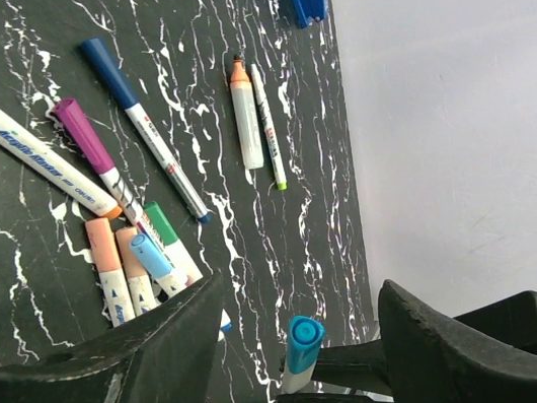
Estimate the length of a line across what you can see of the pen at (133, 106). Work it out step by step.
Actual span ≈ 13.8 cm
Endpoints: (89, 39), (208, 219)
Apparent span = √((208 - 89)² + (219 - 39)²) = 216 px
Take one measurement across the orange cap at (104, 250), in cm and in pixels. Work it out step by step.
Actual span ≈ 2.9 cm
Endpoints: (96, 220), (109, 270)
Apparent span = √((109 - 96)² + (270 - 220)²) = 52 px
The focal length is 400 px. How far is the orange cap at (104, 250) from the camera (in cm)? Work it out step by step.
Distance from the camera = focal length × actual span / apparent span = 400 × 2.9 / 52 = 22.3 cm
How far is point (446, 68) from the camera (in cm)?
63.7
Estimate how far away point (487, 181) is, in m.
0.66
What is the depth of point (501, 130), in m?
0.63
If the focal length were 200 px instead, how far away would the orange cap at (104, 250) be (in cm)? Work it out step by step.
Distance from the camera = focal length × actual span / apparent span = 200 × 2.9 / 52 = 11.2 cm
